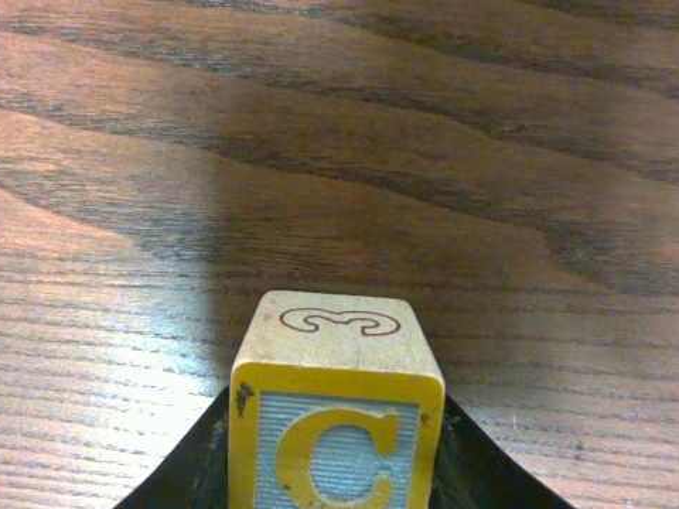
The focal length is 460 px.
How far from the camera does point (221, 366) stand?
0.315 feet

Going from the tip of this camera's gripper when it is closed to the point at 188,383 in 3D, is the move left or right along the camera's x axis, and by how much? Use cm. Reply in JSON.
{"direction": "left", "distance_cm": 2.7}

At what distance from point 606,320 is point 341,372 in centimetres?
5.8

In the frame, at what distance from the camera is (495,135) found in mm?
84

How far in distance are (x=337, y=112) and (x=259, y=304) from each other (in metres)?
0.038

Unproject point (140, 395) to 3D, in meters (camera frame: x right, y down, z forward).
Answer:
(-0.043, 0.031, 0.098)

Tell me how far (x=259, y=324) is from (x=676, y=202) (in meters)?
0.079

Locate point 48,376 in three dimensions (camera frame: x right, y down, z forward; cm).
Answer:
(-6.4, 2.7, 9.7)

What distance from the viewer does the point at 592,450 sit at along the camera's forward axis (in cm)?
10.0

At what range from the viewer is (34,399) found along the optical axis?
9.9 centimetres

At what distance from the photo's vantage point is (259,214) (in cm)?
8.8

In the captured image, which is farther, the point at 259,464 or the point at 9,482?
the point at 9,482

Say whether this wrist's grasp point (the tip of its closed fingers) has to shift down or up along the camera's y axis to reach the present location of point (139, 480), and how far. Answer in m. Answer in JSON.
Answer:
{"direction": "down", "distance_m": 0.018}

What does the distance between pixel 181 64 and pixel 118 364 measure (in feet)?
0.207

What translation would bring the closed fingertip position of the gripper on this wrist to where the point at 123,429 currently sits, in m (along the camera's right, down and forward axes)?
(-0.043, 0.005, 0.005)

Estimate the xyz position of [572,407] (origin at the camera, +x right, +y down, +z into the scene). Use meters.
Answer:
(0.048, 0.032, 0.097)

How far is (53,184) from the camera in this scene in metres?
0.087

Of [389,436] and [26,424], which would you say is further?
[26,424]

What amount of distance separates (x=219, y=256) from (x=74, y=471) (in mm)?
64

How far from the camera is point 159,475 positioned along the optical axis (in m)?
0.061

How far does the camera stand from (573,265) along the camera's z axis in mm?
90

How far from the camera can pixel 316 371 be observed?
0.068 metres

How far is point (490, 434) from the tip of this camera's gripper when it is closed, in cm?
3.7

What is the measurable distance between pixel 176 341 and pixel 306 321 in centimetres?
3.3
